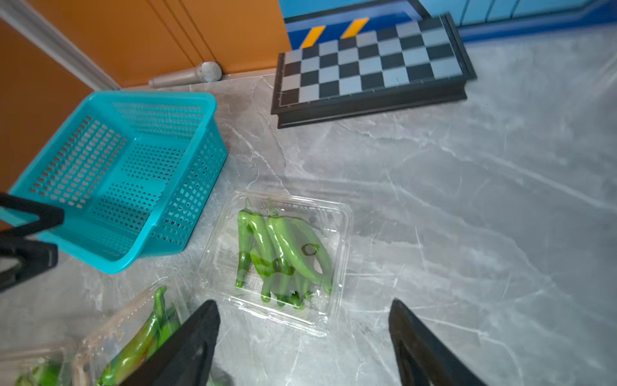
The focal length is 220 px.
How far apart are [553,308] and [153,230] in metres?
0.454

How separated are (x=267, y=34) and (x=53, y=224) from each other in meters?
0.466

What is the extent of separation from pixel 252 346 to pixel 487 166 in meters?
0.382

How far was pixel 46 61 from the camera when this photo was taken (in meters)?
0.564

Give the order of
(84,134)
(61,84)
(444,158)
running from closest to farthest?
1. (444,158)
2. (84,134)
3. (61,84)

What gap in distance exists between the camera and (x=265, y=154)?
40.3 centimetres

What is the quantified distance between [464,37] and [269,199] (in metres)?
0.455

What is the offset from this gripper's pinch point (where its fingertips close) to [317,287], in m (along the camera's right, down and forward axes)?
(0.020, 0.070, 0.190)

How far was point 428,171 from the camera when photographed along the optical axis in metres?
0.310

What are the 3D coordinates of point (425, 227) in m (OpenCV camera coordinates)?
(0.161, 0.047, 0.281)

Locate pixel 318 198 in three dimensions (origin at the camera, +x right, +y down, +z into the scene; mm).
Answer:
(26, 15, 337)

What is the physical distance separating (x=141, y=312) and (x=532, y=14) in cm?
78.0

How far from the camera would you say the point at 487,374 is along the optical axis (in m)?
0.213

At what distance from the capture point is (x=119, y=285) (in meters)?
0.367

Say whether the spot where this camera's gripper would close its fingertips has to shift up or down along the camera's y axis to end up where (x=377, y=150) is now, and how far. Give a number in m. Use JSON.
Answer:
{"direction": "up", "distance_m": 0.108}

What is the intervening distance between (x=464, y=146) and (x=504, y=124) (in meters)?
0.063

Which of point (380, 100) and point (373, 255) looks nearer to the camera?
point (373, 255)

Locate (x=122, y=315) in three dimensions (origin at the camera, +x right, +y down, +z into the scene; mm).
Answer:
(-283, 187, 341)

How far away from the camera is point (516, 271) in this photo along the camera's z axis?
239mm

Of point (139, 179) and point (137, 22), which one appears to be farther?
point (137, 22)

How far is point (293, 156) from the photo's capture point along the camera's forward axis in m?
0.384

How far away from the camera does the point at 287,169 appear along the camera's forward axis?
376 millimetres

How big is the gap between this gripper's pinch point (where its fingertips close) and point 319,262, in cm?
20.2

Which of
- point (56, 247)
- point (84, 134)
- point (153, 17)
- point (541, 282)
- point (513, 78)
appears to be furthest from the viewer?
point (153, 17)

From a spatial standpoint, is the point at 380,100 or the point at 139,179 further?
the point at 139,179

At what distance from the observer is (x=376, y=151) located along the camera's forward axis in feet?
1.138

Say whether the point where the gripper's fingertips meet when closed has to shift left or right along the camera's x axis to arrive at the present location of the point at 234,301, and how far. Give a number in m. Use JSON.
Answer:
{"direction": "left", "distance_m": 0.096}
